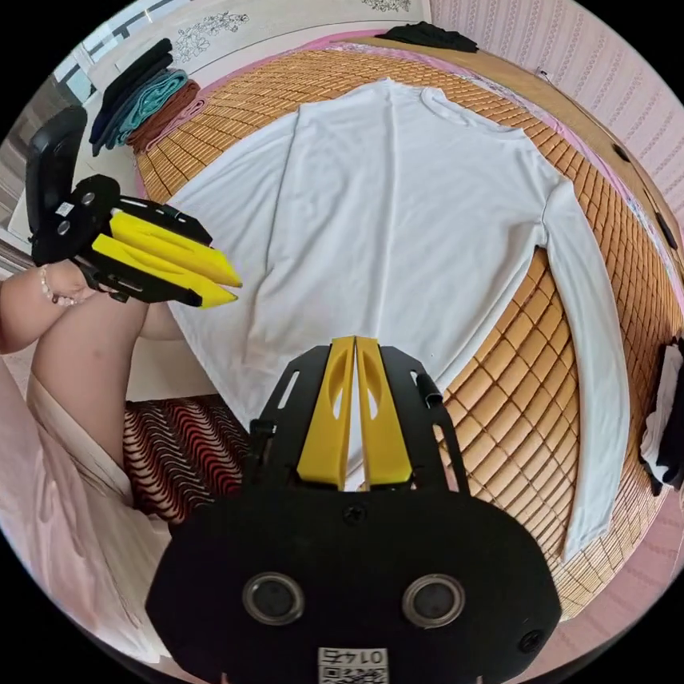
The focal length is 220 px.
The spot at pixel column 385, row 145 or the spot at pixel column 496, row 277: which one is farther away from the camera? spot at pixel column 385, row 145
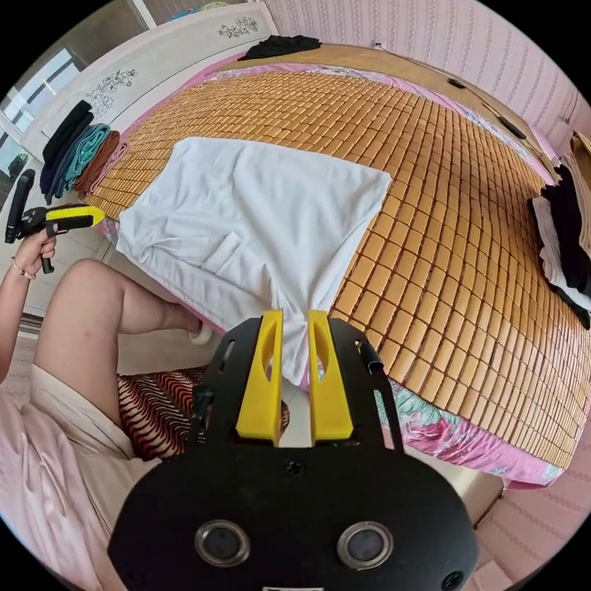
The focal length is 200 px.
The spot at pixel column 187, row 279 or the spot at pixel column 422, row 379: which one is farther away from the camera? spot at pixel column 187, row 279
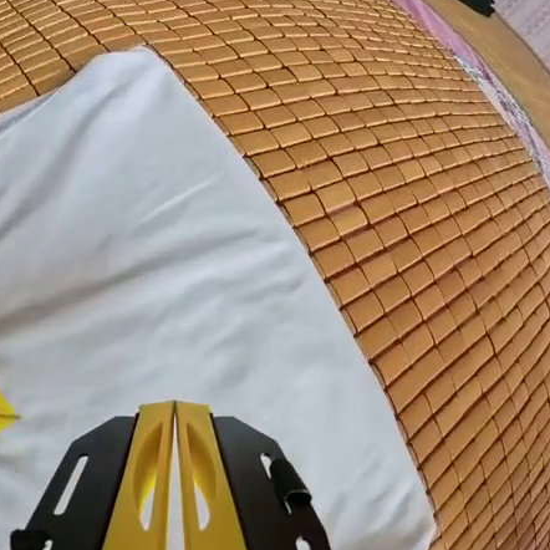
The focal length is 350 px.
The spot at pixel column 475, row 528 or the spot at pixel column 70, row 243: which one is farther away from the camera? spot at pixel column 475, row 528
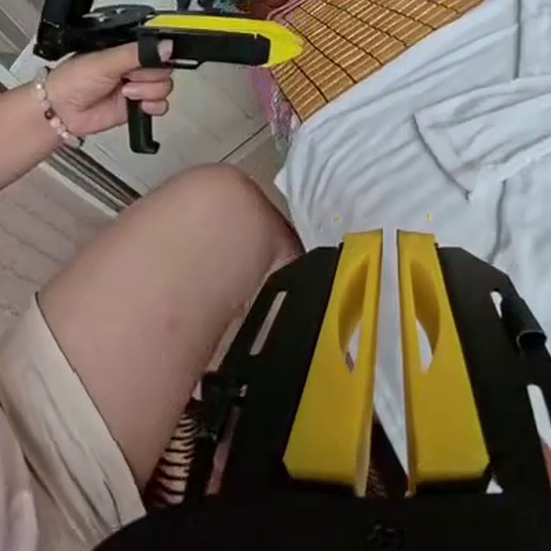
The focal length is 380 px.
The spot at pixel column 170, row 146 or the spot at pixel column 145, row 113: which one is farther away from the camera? spot at pixel column 170, row 146
